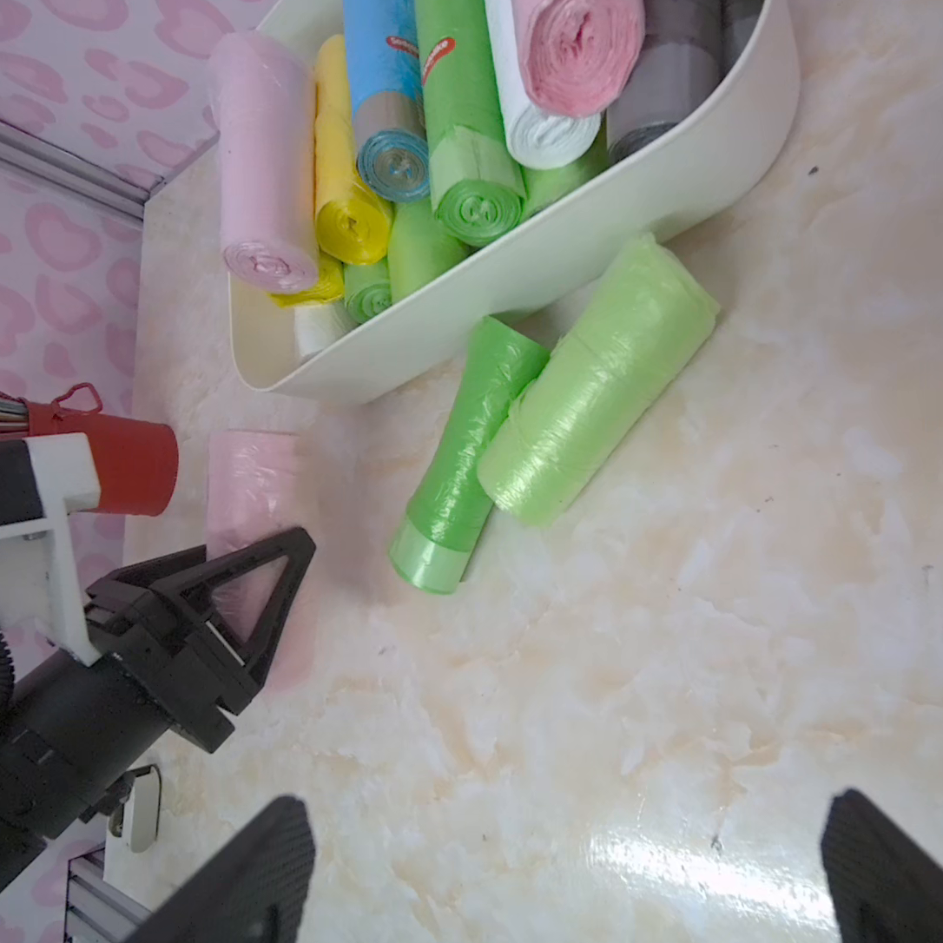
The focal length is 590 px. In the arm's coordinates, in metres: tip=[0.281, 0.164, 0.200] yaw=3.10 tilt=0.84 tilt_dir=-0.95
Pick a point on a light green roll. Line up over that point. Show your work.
Light green roll: at (473, 170)
Spot straight below the gripper: (811, 691)
Offset right in the picture ≈ -0.113 m
Offset up in the picture ≈ 0.216 m
Picture right, in the arm's axes = (cos(yaw), sin(yaw)) = (cos(3.10), sin(3.10)) = (-0.999, 0.042)
Picture up, in the arm's axes = (-sin(yaw), cos(yaw)) = (-0.042, -0.999)
Move = offset right × picture right + offset up × picture up = -0.113 × (-0.999, 0.042) + 0.216 × (-0.042, -0.999) = (0.104, -0.221) m
Goal = tip + move = (0.281, 0.164) + (0.104, -0.221) = (0.385, -0.057) m
Distance to move = √(0.104² + (-0.221)²) = 0.244 m
Lined up to begin with (within 0.02 m)? 0.244 ≥ 0.02, so no
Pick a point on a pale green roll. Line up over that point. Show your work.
Pale green roll: at (364, 279)
Spot straight below the gripper: (811, 691)
Offset right in the picture ≈ -0.241 m
Offset up in the picture ≈ 0.221 m
Picture right, in the arm's axes = (cos(yaw), sin(yaw)) = (cos(3.10), sin(3.10)) = (-0.999, 0.042)
Picture up, in the arm's axes = (-sin(yaw), cos(yaw)) = (-0.042, -0.999)
Move = offset right × picture right + offset up × picture up = -0.241 × (-0.999, 0.042) + 0.221 × (-0.042, -0.999) = (0.231, -0.231) m
Goal = tip + move = (0.281, 0.164) + (0.231, -0.231) = (0.512, -0.067) m
Distance to move = √(0.231² + (-0.231)²) = 0.327 m
Lined up to begin with (within 0.02 m)? 0.327 ≥ 0.02, so no
